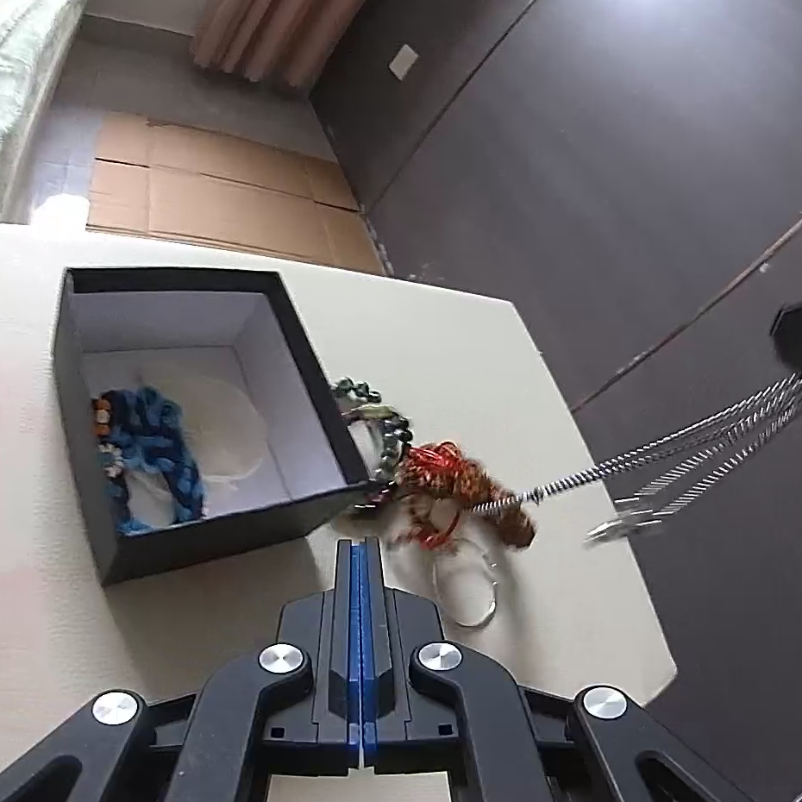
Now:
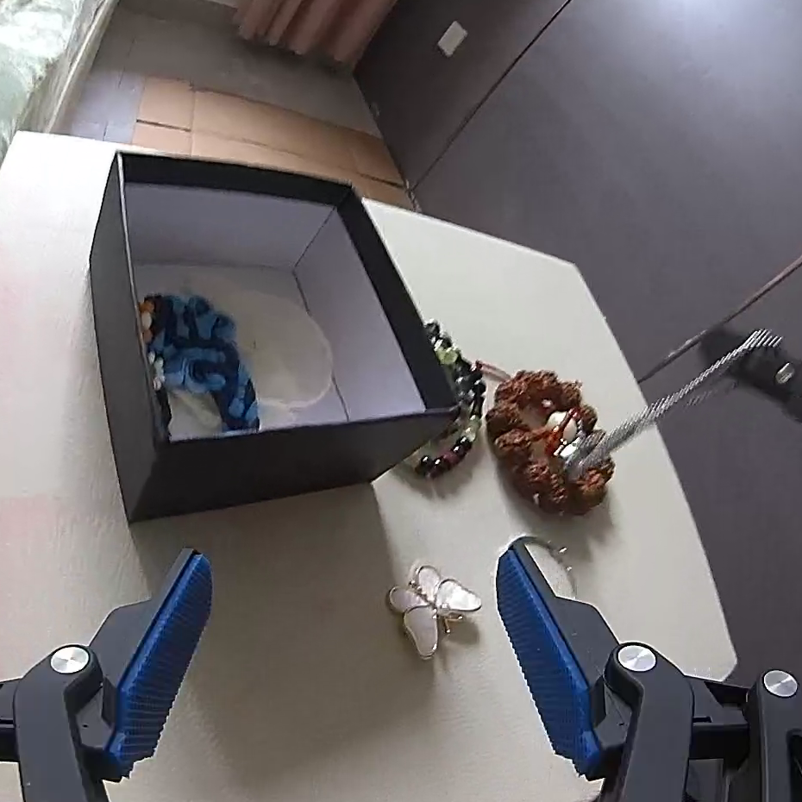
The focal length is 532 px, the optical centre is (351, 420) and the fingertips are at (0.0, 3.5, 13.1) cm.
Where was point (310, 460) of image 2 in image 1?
[245, 532]
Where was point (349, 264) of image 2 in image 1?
[278, 347]
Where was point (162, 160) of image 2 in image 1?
[106, 271]
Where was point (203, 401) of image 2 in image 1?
[156, 479]
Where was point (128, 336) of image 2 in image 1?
[88, 436]
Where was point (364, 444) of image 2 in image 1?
[293, 517]
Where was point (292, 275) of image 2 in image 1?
[232, 350]
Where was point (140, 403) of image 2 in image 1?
[102, 500]
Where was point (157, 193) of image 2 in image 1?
[105, 298]
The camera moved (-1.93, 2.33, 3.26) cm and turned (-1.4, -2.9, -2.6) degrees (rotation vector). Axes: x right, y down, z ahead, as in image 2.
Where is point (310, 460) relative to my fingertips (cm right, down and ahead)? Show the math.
In image 1: (245, 532)
Lens distortion: small
With the camera's turn undone = (245, 532) rotated by (1.4, 2.9, 2.6) degrees = (269, 513)
Shift in y = 513 - 460 = 53 px
Pixels from centre = 513 - 420 = 93 px
Depth = (focal length * move down - pixels from centre * move ahead) / shift = (532 * 2.33 - 93 * 3.26) / 53 = (1239.56 - 303.18) / 53 = 936.38 / 53 = 17.7 cm
Right of the camera = (x - centre x) * depth / focal length = (310 - 351) * 17.7 / 532 = -1.4 cm
Down from the camera = (y - centre y) * depth / focal length = (460 - 420) * 17.7 / 532 = 1.3 cm
Offset = (right, down, depth) - fingertips = (-1.4, 1.3, 17.7) - (0.0, 3.5, 13.1) = (-1.4, -2.2, 4.6) cm
Would the fingertips close on that exact spot? no
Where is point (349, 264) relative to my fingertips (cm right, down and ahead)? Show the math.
In image 1: (278, 347)
Lens distortion: small
With the camera's turn undone = (278, 347) rotated by (1.4, 2.9, 2.6) degrees = (309, 332)
Shift in y = 332 - 264 = 68 px
Pixels from centre = 332 - 420 = -88 px
Depth = (focal length * move down - pixels from centre * move ahead) / shift = (532 * 2.33 - (-88) * 3.26) / 68 = (1239.56 - (-286.88)) / 68 = 1526.44 / 68 = 22.4 cm
Right of the camera: about -0.1 cm
Down from the camera: about -6.8 cm
Offset = (right, down, depth) - fingertips = (-0.1, -6.8, 22.4) - (0.0, 3.5, 13.1) = (-0.1, -10.3, 9.3) cm
Would the fingertips close on that exact spot? no
